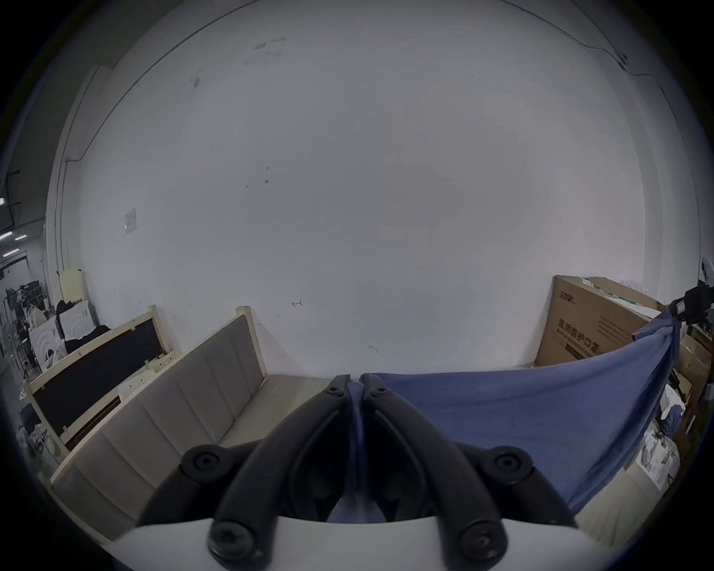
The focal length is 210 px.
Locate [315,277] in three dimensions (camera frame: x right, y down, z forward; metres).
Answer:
(-0.175, -0.036, 0.863)

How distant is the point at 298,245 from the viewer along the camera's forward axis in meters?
0.83

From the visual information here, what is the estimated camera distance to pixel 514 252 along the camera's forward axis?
749 mm

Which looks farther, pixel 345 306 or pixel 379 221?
pixel 345 306

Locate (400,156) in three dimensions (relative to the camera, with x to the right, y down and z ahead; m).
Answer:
(0.166, -0.499, 0.703)

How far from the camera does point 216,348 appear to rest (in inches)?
26.40

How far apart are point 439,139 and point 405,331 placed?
2.685 feet

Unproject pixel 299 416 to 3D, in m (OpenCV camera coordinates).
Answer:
(-0.022, 0.049, 0.068)

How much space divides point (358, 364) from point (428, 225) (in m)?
0.69

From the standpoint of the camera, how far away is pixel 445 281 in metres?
0.82

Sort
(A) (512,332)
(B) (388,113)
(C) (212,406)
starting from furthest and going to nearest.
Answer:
1. (A) (512,332)
2. (B) (388,113)
3. (C) (212,406)

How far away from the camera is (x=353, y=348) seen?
0.94m

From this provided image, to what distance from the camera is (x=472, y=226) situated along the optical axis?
2.448ft

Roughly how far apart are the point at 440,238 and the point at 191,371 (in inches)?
40.27

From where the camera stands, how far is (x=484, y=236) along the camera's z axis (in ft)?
2.46

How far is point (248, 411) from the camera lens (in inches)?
28.94

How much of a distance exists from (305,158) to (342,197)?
9.05 inches

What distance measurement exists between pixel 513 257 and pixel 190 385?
1334 millimetres

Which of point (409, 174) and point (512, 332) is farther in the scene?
point (512, 332)

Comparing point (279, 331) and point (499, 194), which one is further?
point (279, 331)

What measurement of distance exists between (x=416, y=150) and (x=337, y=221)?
0.42 meters

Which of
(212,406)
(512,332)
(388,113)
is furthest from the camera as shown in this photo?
(512,332)

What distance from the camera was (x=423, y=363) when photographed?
0.92 metres
